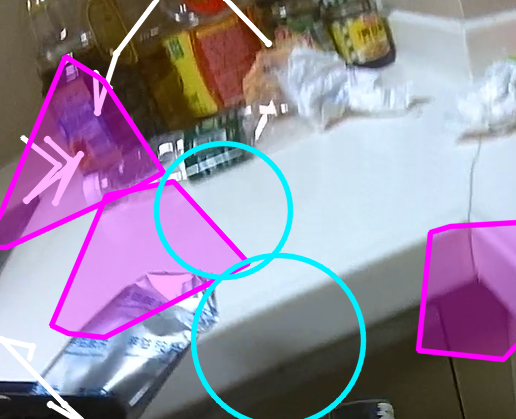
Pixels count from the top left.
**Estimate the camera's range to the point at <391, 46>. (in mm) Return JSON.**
{"value_mm": 626}

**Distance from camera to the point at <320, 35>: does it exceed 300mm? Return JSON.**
{"value": true}

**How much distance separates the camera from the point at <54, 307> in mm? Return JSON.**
{"value_mm": 389}

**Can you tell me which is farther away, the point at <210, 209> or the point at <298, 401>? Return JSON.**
{"value": "point at <210, 209>"}

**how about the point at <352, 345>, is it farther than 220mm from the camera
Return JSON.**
{"value": true}

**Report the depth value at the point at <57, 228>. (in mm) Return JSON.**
{"value_mm": 565}

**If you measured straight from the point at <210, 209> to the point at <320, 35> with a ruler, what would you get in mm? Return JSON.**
{"value_mm": 285}

